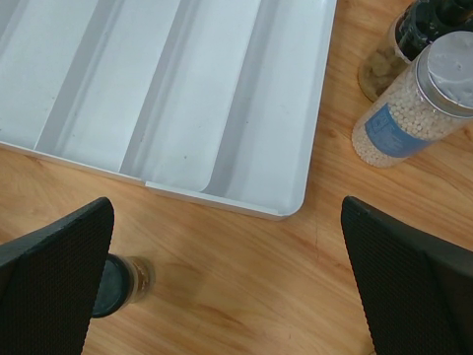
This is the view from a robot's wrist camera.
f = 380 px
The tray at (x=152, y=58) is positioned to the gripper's left.
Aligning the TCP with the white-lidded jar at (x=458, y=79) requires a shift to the right.
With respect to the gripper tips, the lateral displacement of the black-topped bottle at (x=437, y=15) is 15.9 centimetres right.
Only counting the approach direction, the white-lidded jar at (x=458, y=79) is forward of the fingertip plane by 11.2 centimetres.
